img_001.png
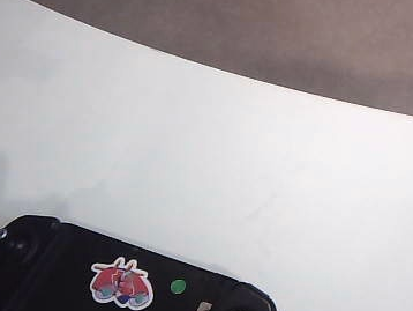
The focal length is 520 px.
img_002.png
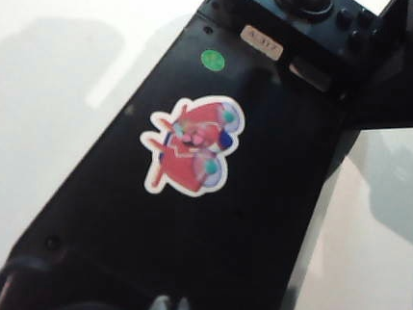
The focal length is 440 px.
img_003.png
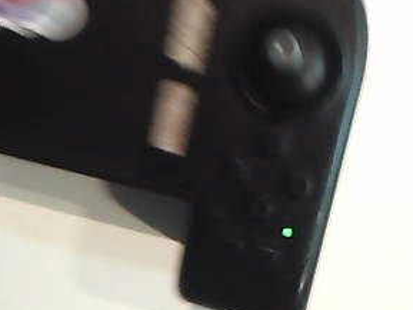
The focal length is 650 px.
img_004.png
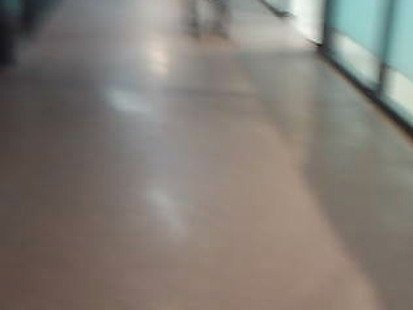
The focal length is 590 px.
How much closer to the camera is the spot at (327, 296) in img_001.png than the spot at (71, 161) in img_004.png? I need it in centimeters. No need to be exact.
237
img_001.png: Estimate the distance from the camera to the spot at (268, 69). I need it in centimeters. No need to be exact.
144
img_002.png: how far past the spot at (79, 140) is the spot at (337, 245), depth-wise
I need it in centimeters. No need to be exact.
4
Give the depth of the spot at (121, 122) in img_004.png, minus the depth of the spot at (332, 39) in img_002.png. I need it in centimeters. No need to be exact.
304
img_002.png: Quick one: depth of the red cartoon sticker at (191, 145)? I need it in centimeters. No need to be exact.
15
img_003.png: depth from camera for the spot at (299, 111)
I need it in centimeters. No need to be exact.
17
